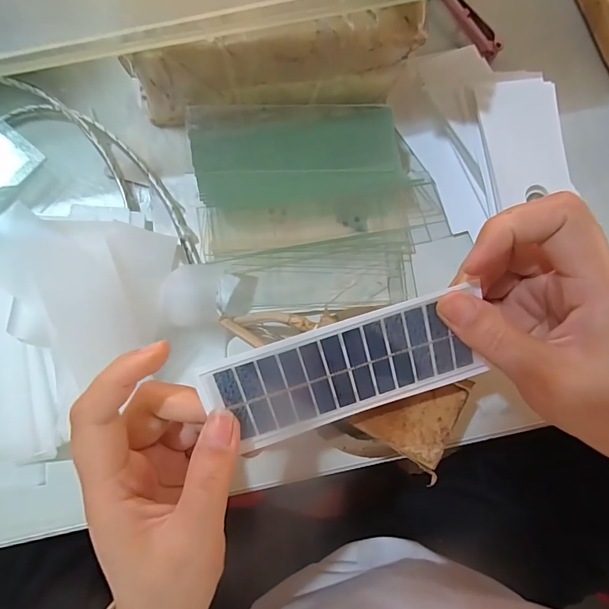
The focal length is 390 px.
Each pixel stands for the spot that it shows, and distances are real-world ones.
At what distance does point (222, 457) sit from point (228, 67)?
22.0 cm

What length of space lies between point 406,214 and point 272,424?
0.185 metres

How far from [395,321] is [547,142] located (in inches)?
7.44

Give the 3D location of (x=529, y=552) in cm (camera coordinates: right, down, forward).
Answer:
(22.2, 24.5, 38.9)

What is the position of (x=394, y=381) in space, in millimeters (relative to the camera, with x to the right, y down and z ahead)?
(45, 39, 198)

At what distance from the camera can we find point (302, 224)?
0.285 meters

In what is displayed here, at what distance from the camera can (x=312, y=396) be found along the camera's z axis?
194 mm

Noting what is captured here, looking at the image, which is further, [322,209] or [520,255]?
[322,209]

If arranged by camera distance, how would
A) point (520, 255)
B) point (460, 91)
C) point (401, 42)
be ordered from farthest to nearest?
point (460, 91)
point (401, 42)
point (520, 255)

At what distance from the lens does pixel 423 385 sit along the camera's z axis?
202mm

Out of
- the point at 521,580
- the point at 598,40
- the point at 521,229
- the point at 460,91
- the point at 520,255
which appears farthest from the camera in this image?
the point at 521,580

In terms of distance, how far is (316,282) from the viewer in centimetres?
28.1

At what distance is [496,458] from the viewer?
0.418m

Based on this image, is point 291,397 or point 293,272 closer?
point 291,397

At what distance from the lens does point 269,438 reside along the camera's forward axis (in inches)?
7.82

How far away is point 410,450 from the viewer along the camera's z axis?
0.228 meters

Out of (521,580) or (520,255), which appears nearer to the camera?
(520,255)

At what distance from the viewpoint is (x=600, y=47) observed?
1.025ft

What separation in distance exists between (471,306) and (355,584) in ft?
0.870

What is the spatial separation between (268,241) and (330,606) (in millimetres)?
271

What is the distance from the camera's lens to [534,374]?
173 mm

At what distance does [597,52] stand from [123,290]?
0.405 metres

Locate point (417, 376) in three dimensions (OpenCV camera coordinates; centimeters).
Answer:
(5.7, 3.7, 19.9)
